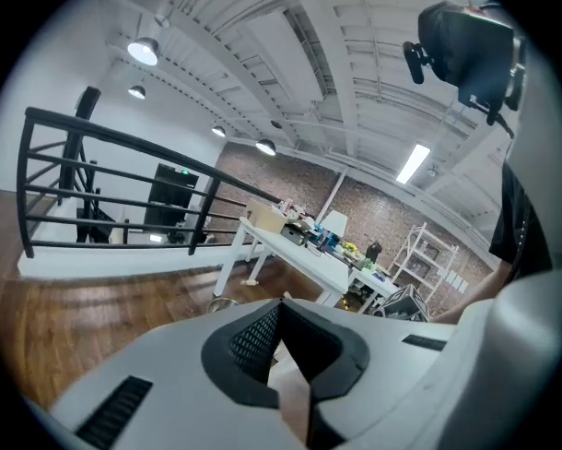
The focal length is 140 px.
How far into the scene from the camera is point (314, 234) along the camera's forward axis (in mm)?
1524

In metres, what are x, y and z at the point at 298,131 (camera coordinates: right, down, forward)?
(0.504, -2.792, 3.682)

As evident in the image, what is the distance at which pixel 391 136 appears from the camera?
201.7cm

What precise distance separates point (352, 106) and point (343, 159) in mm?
1660

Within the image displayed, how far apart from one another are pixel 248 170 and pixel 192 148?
2.552m

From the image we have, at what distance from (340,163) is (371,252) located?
254.3 cm

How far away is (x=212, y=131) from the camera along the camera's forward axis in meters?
4.904

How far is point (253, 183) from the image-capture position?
4.876m

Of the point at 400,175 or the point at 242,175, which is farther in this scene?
the point at 242,175

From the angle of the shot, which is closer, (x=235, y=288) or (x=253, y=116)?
(x=235, y=288)

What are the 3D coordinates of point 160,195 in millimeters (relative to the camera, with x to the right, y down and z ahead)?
(-4875, -1229, 4565)

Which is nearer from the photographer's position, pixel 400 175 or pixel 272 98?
pixel 400 175

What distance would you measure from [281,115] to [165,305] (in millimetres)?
4121

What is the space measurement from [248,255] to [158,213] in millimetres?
5698

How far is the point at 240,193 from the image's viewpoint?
16.391 feet

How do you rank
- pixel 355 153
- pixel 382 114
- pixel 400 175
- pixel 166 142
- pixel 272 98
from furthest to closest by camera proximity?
pixel 166 142 > pixel 355 153 > pixel 272 98 > pixel 400 175 > pixel 382 114

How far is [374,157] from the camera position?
300.1 centimetres

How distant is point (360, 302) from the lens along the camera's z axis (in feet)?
7.277

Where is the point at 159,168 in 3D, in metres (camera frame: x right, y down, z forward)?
(-4.602, -2.169, 4.098)

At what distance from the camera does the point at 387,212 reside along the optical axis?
3048 mm

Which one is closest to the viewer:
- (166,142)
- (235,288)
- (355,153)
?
(235,288)

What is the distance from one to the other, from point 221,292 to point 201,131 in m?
6.185

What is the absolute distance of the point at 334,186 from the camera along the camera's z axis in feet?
12.138
